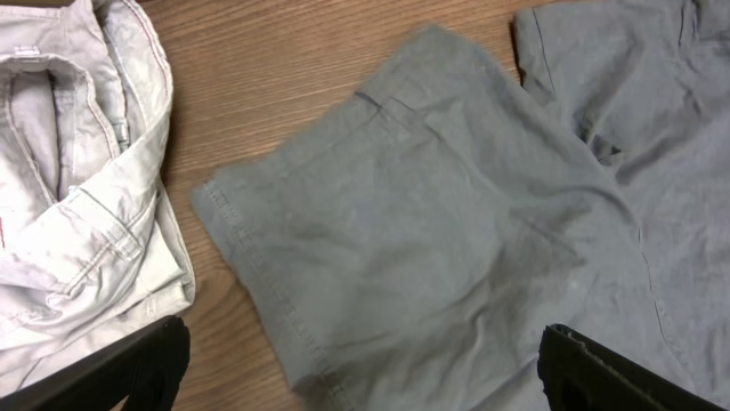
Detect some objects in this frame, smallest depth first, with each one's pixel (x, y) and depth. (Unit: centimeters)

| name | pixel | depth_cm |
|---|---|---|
| white denim garment | [92, 252] | 22.0 |
| gray shirt | [415, 246] | 31.6 |

